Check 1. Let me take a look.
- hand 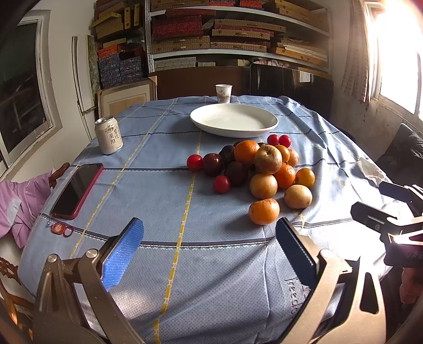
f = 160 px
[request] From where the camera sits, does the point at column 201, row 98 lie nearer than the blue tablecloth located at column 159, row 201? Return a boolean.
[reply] false
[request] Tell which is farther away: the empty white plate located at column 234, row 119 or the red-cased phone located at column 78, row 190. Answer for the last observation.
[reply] empty white plate
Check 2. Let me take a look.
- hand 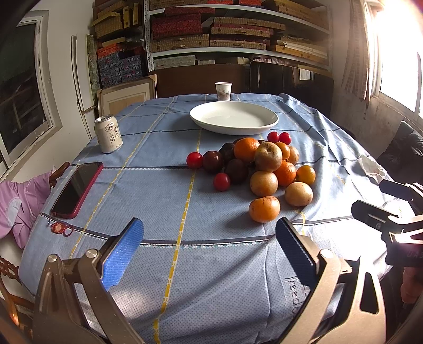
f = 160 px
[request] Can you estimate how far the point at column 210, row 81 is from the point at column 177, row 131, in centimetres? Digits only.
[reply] 113.6
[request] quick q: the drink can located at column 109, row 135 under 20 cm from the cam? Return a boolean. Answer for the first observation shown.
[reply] false
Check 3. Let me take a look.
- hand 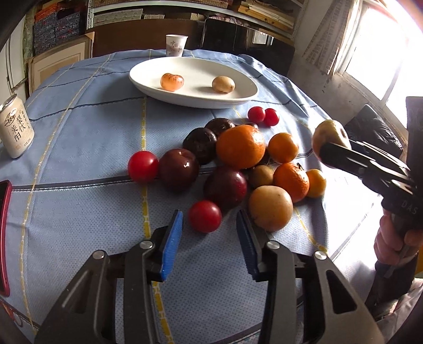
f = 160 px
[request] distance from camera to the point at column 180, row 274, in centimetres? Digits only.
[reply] 10.5
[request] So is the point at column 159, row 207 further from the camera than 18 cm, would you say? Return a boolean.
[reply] false
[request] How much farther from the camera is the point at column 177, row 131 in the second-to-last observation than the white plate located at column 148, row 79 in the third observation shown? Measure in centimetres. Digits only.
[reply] 16.0
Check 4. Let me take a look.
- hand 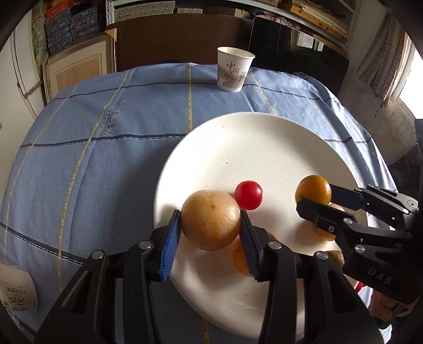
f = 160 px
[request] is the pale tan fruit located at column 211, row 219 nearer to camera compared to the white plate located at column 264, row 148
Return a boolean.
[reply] true
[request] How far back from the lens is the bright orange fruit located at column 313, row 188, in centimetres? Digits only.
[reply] 12.1
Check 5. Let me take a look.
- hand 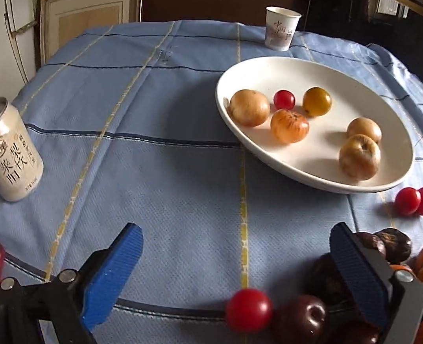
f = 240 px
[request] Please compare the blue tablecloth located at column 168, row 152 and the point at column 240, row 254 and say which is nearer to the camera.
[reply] point at column 240, row 254
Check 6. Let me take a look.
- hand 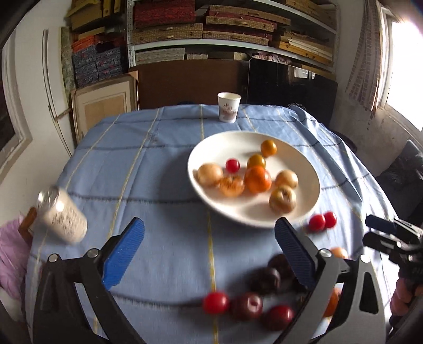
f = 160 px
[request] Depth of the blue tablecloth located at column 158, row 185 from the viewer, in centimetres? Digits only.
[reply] 28.9
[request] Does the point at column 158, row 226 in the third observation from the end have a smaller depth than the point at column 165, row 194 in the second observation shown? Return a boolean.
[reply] true
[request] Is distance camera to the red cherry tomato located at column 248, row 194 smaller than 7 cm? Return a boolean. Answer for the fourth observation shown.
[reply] false
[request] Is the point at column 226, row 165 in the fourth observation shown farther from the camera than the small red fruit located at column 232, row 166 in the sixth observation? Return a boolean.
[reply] false
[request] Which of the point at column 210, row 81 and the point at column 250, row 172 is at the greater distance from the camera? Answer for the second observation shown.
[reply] point at column 210, row 81
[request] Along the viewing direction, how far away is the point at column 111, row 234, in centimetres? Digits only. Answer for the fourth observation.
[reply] 13.1
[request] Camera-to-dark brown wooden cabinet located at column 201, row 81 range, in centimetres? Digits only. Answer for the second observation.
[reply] 129.8
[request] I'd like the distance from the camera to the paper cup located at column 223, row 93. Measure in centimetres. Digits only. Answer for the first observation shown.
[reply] 62.6
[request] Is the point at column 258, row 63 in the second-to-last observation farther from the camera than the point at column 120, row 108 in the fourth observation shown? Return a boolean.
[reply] true
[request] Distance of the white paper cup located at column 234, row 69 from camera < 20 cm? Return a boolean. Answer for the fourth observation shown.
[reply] false
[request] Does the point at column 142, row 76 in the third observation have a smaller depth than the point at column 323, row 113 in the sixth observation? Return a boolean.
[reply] true
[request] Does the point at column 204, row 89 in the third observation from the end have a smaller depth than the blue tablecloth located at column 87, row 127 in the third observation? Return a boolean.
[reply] false
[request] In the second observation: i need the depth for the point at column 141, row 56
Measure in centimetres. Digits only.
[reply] 116.6
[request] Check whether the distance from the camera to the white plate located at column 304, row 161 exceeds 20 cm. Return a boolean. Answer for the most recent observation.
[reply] true
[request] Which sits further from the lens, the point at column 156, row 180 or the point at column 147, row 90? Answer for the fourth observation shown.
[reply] point at column 147, row 90
